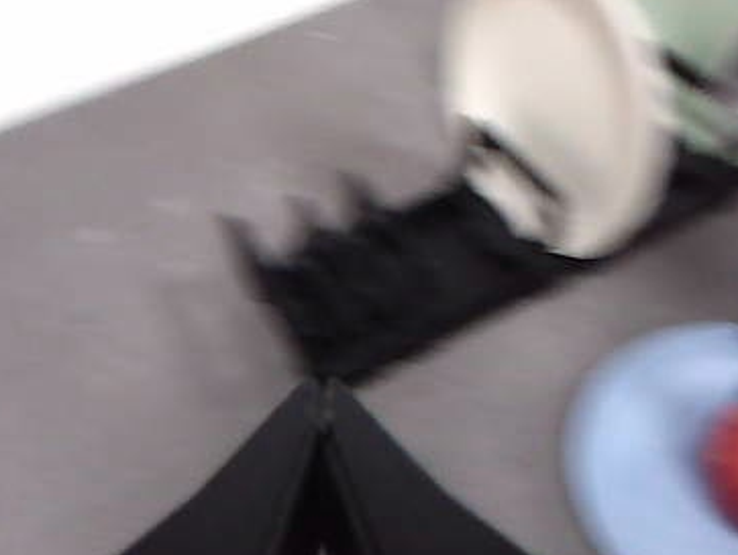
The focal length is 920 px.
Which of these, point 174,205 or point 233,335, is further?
point 174,205

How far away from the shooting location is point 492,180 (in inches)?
27.18

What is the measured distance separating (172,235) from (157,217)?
0.028 m

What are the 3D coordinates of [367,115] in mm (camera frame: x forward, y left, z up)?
(796, 1, 141)

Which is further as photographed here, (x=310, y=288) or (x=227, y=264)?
(x=227, y=264)

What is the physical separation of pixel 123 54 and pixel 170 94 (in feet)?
0.213

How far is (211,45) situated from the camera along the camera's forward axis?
899 millimetres

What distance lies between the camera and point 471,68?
669mm

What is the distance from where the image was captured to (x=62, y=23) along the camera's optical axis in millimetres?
824

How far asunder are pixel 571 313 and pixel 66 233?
16.08 inches

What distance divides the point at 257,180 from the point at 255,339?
0.168 metres

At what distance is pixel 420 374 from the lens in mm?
614

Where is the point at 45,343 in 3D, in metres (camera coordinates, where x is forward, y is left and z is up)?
(0.675, 0.238, -0.049)

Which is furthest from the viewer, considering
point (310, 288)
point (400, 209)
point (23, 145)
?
point (23, 145)

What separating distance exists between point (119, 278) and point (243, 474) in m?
0.635

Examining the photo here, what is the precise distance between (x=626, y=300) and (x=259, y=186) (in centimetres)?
30.4

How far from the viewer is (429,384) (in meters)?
0.608

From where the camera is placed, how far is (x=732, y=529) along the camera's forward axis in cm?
51.6

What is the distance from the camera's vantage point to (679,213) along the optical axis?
653 mm

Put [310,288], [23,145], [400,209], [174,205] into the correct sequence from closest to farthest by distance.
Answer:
[310,288] < [400,209] < [174,205] < [23,145]

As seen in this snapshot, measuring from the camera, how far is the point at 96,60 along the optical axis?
0.863 meters

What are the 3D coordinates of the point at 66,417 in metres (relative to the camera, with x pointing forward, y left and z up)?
(0.628, 0.206, -0.095)

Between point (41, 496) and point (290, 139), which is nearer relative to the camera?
point (41, 496)
